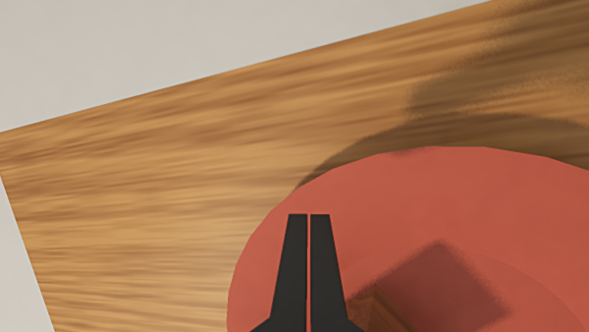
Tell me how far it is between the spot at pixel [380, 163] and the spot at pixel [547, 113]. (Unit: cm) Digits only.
7.0
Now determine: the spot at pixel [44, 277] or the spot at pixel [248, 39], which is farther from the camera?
spot at pixel [44, 277]
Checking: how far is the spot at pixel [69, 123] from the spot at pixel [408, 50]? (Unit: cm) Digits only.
23.1
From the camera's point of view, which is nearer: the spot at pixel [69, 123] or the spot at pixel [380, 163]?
spot at pixel [380, 163]
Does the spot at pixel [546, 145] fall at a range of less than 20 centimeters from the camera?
yes
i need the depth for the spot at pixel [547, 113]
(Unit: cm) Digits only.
12.7
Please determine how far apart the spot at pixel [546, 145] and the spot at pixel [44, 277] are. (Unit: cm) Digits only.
37.6
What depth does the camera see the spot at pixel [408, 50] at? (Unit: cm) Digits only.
14.0
